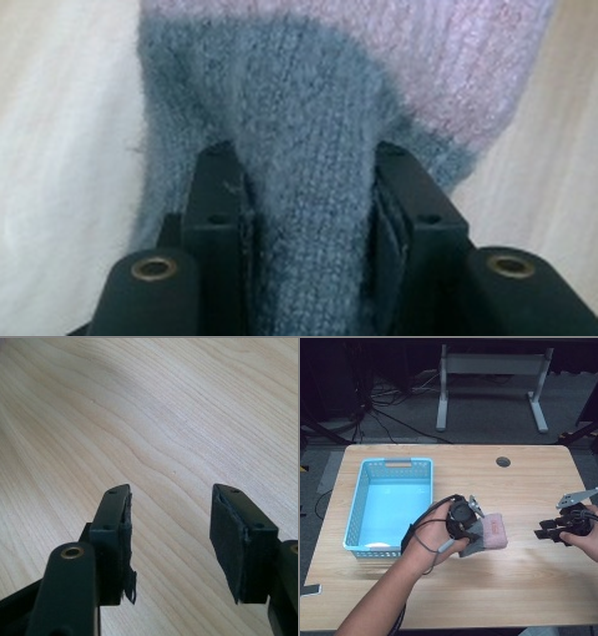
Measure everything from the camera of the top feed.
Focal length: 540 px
Input: What distance separates the pink-and-grey knitted sock at (348, 57) from the camera?
Output: 0.098 meters
Input: Which of the point at (579, 322) and the point at (579, 161) is the camera farther from?
Output: the point at (579, 161)
Input: What distance is the point at (18, 109) from the camera at?
Output: 0.221 meters
